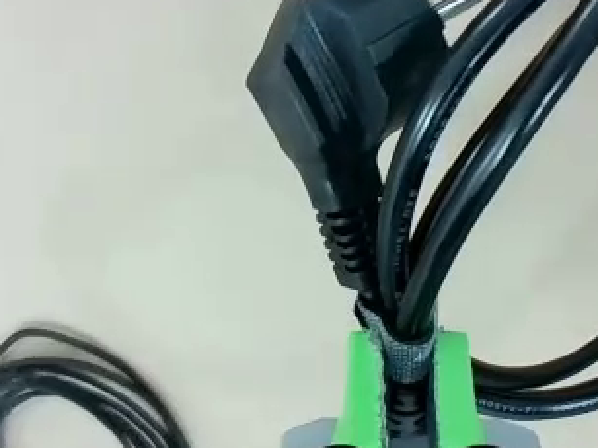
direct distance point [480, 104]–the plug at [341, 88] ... 19 centimeters
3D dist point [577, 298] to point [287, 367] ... 15 centimeters
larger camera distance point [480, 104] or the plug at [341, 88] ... Point [480, 104]
